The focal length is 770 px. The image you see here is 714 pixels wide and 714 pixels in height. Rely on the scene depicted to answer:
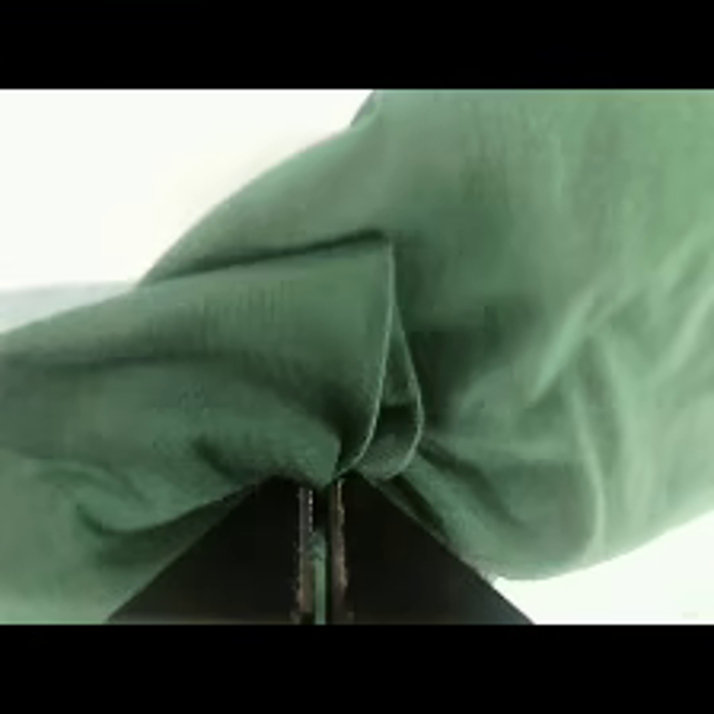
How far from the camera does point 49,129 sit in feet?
0.479

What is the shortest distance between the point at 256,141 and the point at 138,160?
0.027 meters

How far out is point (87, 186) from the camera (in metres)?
0.156

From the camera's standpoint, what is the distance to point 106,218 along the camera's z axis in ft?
0.529

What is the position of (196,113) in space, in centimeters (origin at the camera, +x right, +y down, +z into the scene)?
(-2.8, -5.3, 15.9)

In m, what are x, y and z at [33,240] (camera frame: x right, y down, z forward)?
(-0.061, -0.026, 0.156)

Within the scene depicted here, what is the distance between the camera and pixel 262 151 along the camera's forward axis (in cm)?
17.1

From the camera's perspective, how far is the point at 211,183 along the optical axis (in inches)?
6.65

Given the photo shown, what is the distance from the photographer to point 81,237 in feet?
0.528

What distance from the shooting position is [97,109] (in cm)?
14.9

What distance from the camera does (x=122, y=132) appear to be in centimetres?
15.3

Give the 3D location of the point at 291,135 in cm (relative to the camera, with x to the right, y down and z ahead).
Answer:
(-0.9, -5.3, 17.2)

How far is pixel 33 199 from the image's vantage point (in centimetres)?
15.2
